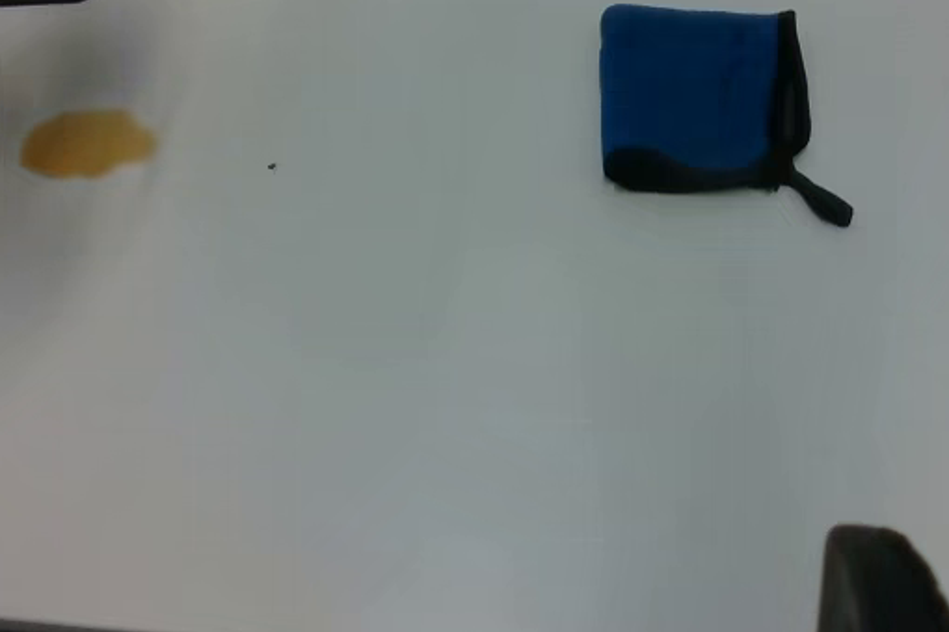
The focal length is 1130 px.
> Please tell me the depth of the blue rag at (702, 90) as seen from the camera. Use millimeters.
around 601 mm
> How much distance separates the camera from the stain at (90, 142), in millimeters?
around 596 mm
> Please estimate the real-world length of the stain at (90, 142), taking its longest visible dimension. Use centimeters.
around 6.7 cm
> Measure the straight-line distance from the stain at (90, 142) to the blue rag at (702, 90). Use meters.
around 0.322 m
